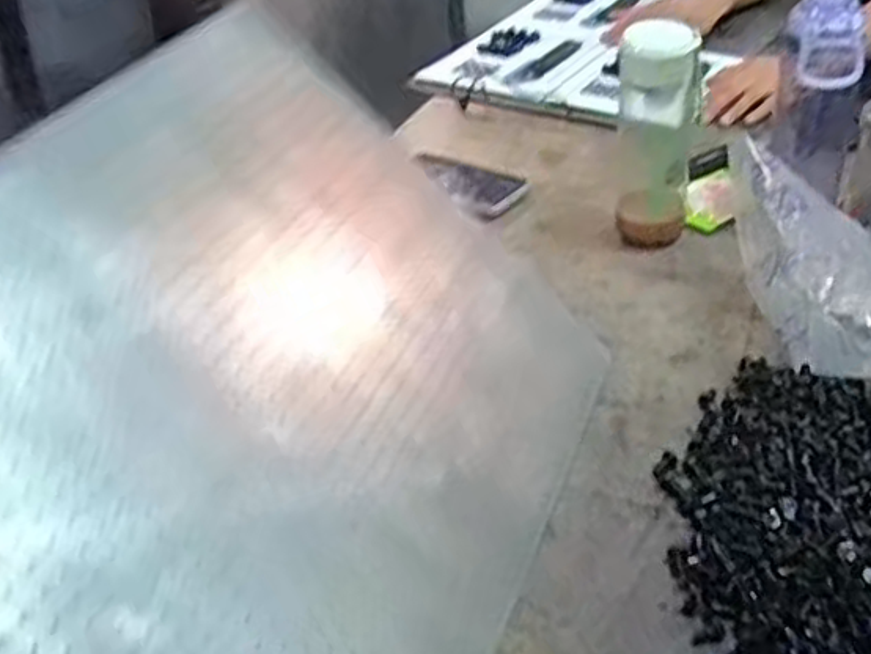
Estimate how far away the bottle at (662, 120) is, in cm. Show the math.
Endpoints: (662, 19), (650, 249)
Physical size ≈ 22.4 cm
Size in pixels = √((662 − 650)² + (249 − 19)²) = 230 px
Focal length ≈ 940 px
Distance = focal length × physical size / size in pixels = 940 × 22.4 / 230 = 91.5 cm
